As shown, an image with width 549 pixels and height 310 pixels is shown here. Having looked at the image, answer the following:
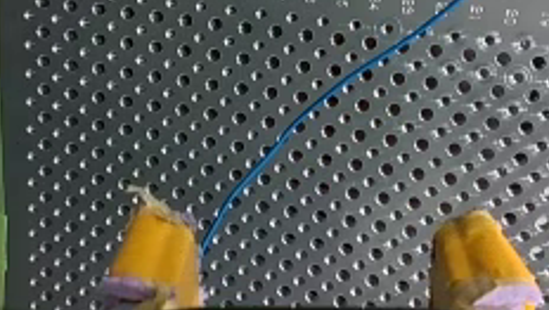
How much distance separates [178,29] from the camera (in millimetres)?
460

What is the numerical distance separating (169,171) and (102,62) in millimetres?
86

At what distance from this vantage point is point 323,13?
434 millimetres

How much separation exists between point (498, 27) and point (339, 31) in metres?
0.094

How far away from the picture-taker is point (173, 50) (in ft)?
1.526

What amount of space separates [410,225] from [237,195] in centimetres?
11.7

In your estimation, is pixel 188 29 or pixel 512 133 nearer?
pixel 512 133

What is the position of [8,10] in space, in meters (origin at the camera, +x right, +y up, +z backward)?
(-0.179, 0.097, -0.486)

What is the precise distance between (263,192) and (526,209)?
169 millimetres

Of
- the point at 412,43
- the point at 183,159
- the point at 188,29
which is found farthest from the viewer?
the point at 183,159

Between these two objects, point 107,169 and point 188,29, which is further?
point 107,169

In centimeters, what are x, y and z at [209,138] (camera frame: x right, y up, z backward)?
(-4.4, 1.1, -48.0)

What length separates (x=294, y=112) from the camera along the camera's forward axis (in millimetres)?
458

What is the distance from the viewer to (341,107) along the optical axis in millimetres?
449

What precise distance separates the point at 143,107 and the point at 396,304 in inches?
8.50

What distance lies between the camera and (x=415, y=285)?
0.473m

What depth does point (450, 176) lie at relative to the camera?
449mm

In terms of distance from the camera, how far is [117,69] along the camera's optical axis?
1.573 feet

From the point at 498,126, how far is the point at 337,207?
0.117m

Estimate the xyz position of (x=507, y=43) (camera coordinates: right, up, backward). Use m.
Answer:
(0.137, 0.065, -0.412)

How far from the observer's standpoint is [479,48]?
0.417 m

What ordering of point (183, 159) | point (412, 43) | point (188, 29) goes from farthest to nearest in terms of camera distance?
point (183, 159)
point (188, 29)
point (412, 43)
